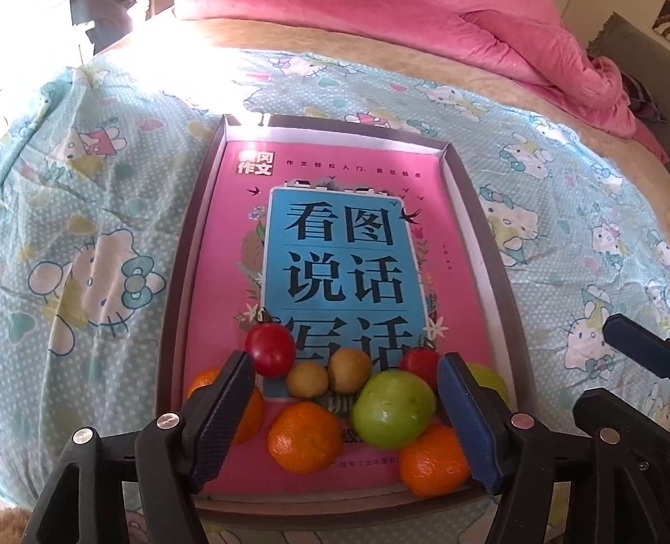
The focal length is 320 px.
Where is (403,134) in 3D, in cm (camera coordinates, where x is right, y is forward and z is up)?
(6.6, 28.8, 13.5)

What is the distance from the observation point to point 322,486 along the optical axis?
152mm

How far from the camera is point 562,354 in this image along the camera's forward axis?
0.758 feet

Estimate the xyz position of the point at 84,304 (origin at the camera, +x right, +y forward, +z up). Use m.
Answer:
(-0.176, 0.173, -0.022)

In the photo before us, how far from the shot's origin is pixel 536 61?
20.69 inches

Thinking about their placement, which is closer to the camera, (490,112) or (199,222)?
(199,222)

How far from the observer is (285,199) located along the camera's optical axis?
0.822 ft

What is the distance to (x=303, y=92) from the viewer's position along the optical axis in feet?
1.153

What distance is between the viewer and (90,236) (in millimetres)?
204

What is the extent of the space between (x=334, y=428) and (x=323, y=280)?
0.334 ft

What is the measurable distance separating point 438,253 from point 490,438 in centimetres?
19.7

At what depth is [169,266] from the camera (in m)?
0.203

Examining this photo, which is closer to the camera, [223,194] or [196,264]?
[196,264]

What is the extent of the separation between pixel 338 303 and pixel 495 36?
0.830 metres

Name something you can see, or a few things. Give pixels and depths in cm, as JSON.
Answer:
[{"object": "glossy green apple", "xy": [394, 409], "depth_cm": 13.9}, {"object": "red tomato", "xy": [269, 350], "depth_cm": 16.7}, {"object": "smooth orange tangerine", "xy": [305, 438], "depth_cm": 13.9}, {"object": "shallow grey cardboard tray", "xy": [480, 228], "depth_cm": 24.7}]

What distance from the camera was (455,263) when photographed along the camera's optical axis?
0.248 metres

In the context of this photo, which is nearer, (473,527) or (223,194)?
(473,527)

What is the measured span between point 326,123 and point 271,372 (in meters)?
0.222
